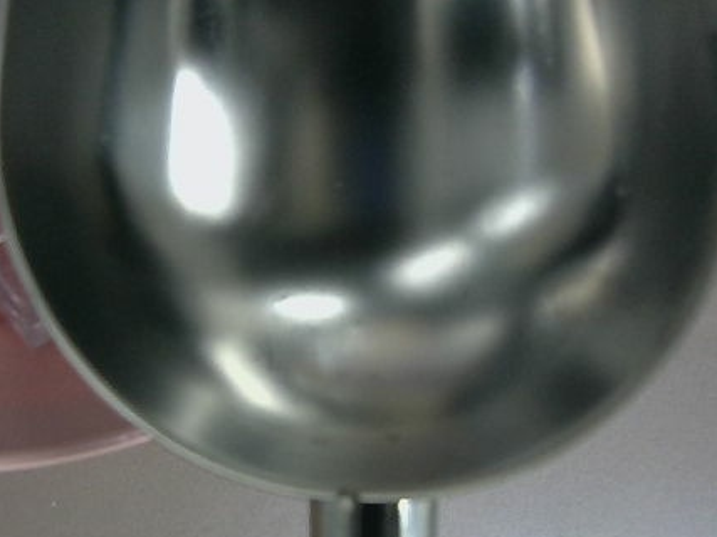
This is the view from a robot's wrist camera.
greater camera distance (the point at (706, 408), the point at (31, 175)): The point at (706, 408)
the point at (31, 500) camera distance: 23.8 cm
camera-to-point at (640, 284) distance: 13.4 cm
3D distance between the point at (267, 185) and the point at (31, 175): 3.6 cm
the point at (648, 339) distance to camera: 13.2 cm
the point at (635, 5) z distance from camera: 13.2 cm
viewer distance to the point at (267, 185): 12.6 cm
